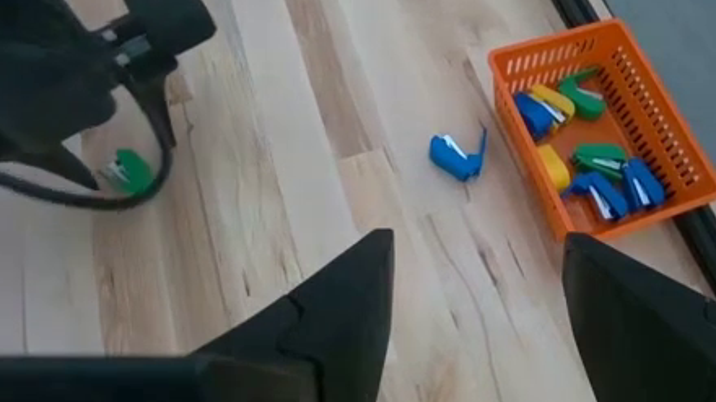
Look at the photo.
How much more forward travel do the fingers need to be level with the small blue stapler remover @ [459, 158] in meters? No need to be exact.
~0.27 m

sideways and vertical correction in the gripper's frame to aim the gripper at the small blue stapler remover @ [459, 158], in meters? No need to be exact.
right: 0.01 m; down: 0.08 m

